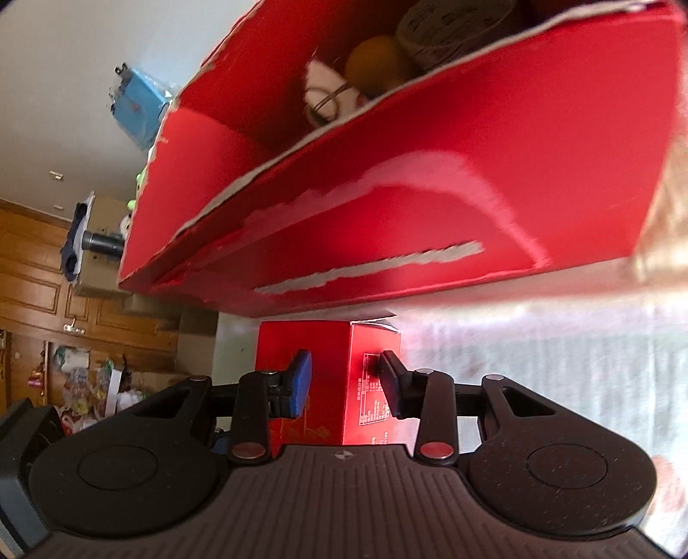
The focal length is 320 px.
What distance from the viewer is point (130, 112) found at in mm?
685

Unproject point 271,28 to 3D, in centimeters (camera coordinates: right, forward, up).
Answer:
(-5.9, 19.0, 19.5)

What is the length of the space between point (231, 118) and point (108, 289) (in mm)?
1003

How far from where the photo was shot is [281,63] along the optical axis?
0.745ft

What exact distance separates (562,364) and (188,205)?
11.98 inches

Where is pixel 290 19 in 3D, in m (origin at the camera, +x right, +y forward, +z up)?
(-0.044, 0.184, 0.197)

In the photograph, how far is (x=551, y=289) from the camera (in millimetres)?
136

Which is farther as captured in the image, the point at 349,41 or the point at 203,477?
the point at 349,41

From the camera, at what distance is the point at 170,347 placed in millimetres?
2205

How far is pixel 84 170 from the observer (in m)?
1.023

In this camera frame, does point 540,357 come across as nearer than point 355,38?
Yes

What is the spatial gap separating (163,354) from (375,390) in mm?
2535

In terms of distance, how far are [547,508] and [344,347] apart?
0.330ft

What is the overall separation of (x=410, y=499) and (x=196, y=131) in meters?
0.338

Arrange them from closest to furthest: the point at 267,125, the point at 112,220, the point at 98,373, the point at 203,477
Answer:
the point at 203,477 → the point at 267,125 → the point at 112,220 → the point at 98,373

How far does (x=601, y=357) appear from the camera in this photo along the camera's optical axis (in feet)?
0.363

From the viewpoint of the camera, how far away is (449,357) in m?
0.166

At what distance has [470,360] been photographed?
0.158 meters

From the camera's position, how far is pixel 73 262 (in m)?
0.840

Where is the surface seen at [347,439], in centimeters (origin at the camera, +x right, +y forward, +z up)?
(0.0, 12.1, -6.7)

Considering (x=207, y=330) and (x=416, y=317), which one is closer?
(x=416, y=317)

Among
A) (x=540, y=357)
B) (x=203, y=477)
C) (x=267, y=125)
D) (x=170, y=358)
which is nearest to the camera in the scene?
(x=203, y=477)

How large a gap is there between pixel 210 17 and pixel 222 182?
0.541 metres
